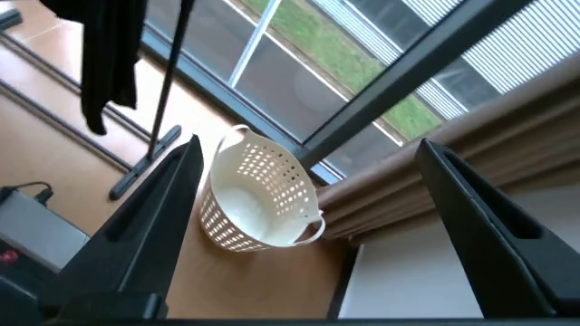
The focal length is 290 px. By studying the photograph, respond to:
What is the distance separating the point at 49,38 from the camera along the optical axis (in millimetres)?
1122

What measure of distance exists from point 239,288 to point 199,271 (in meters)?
0.170

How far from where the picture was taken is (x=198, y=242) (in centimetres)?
111.1

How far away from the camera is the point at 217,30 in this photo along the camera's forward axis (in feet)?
4.404

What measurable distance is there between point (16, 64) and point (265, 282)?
1.232 meters

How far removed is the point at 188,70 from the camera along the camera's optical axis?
1.393 meters

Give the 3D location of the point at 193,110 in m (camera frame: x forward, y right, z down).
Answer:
(1.352, -0.447, -0.250)

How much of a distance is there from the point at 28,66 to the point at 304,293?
1.379 m

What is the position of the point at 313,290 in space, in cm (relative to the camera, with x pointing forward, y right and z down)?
(127.7, 10.2, 55.0)

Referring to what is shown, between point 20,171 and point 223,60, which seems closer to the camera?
point 20,171

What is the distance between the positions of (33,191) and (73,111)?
1.043 ft

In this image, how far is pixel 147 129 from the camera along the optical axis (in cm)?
118.9

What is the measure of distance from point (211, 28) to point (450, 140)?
112.0 cm

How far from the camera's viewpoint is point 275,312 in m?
1.154

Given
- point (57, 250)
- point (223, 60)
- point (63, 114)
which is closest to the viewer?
point (57, 250)

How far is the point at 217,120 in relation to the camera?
4.573 feet

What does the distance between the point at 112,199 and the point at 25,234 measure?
0.352 metres

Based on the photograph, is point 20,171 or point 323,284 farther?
point 323,284

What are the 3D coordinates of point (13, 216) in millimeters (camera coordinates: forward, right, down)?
(688, -665, 125)

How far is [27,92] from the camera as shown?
3.318 ft

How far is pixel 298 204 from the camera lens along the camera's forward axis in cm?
116.3

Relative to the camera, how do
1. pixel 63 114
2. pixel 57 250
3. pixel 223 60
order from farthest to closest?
1. pixel 223 60
2. pixel 63 114
3. pixel 57 250

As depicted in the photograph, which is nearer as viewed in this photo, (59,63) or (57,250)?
(57,250)
